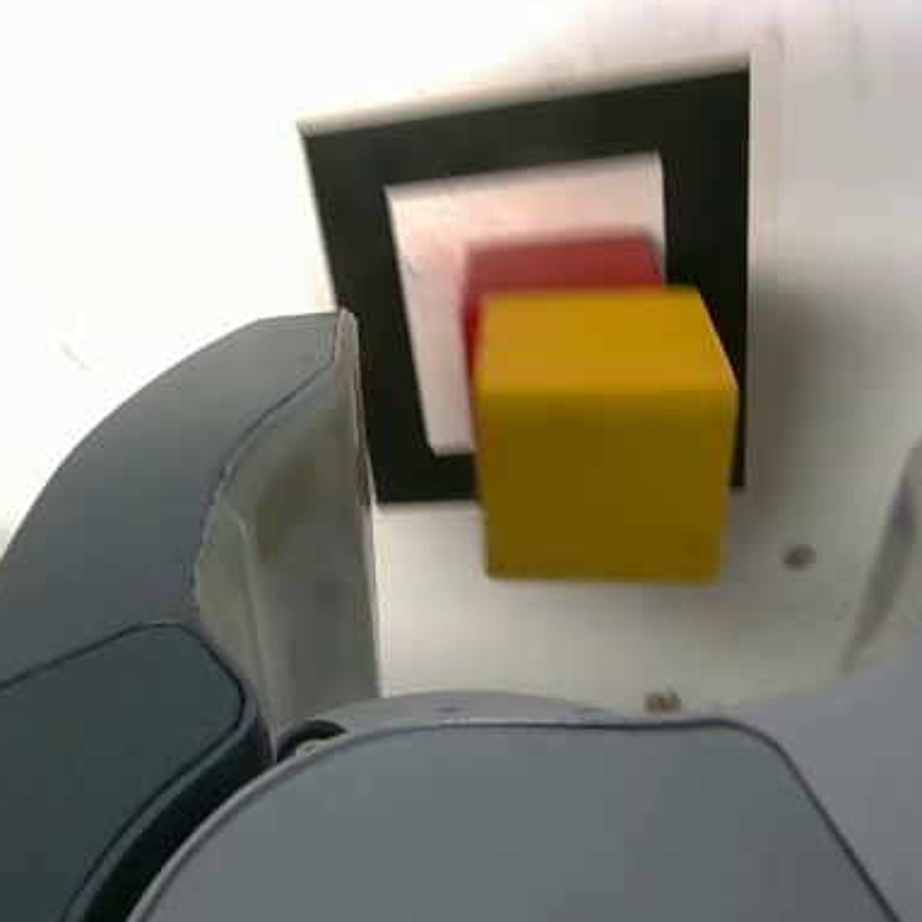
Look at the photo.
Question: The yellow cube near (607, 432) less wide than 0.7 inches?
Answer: No.

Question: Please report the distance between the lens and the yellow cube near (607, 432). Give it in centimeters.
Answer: ~15.8 centimeters.

